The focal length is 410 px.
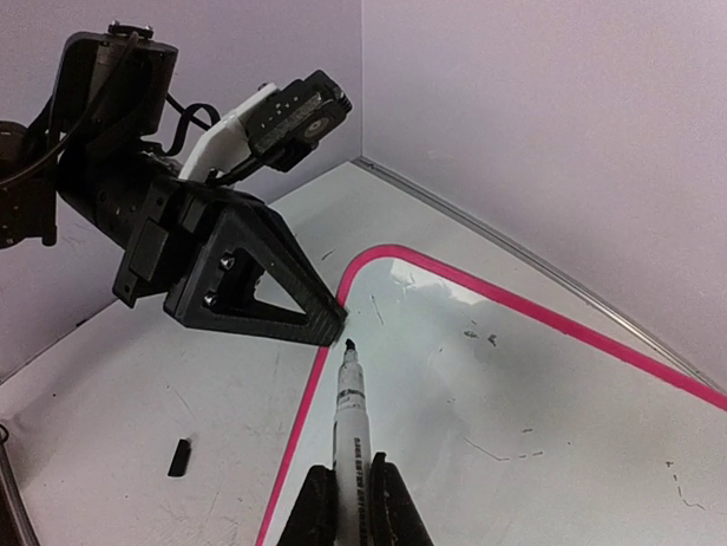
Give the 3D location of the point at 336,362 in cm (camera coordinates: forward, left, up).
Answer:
(20.8, 1.4, -4.6)

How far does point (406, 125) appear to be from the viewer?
2.154 ft

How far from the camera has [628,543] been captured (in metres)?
0.150

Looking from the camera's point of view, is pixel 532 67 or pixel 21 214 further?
pixel 532 67

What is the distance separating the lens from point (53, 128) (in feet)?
0.549

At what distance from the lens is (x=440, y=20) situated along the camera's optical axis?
492mm

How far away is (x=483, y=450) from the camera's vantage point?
0.594 feet

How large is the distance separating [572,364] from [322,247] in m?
0.447

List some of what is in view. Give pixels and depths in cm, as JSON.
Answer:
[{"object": "marker", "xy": [354, 418], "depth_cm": 10.2}]

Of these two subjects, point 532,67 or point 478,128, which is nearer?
point 532,67

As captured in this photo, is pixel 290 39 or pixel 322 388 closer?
pixel 322 388

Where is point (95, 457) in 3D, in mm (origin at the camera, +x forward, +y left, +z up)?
(350, 297, -205)

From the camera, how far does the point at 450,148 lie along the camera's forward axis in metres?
0.617

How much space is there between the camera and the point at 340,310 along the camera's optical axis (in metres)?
0.202

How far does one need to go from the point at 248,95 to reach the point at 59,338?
17.89 inches

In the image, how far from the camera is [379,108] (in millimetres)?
680

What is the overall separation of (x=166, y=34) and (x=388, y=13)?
336mm

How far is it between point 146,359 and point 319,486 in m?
0.448
